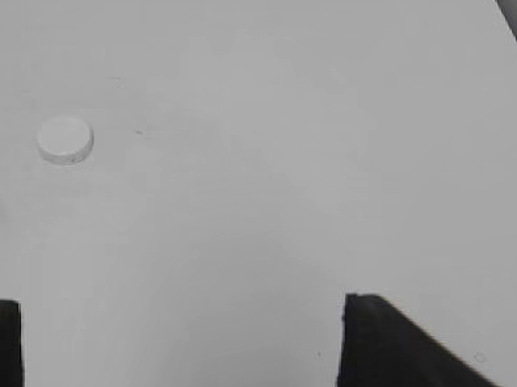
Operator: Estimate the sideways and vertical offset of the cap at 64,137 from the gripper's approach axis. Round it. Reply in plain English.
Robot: It's 3 inches to the left and 3 inches down.
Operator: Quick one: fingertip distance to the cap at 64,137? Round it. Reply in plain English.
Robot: I'd put it at 14 inches.
